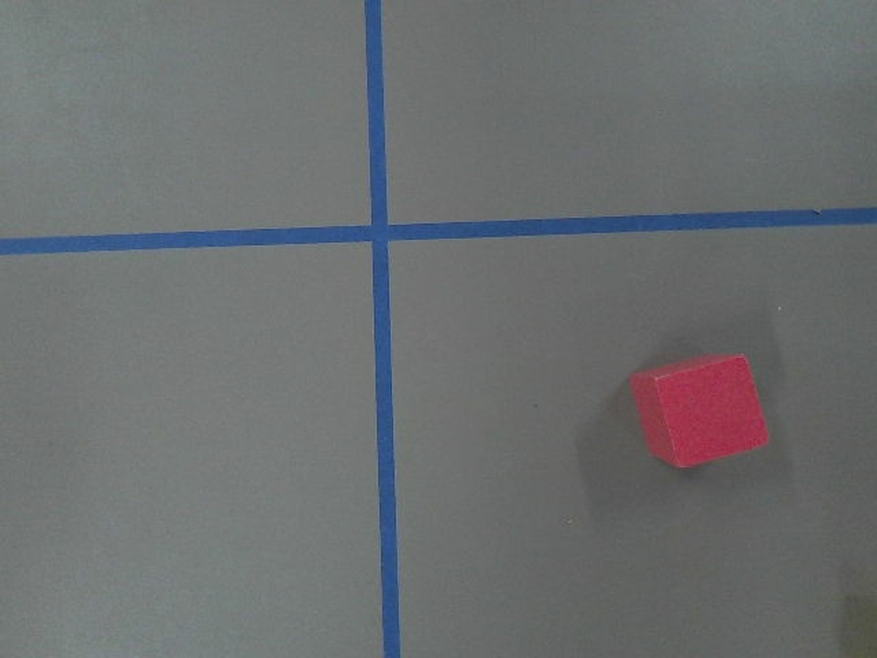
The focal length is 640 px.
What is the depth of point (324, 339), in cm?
39.2
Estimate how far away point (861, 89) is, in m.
0.392
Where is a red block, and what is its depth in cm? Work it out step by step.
Location: (699, 405)
Endpoints: (643, 424), (757, 394)
Apparent span = √((757 − 643)² + (424 − 394)²) = 118 px
True span ≈ 6.4 cm
Depth = focal length × true span ÷ apparent span = 640 × 6.4 ÷ 118 = 34.7 cm
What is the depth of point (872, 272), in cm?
38.8
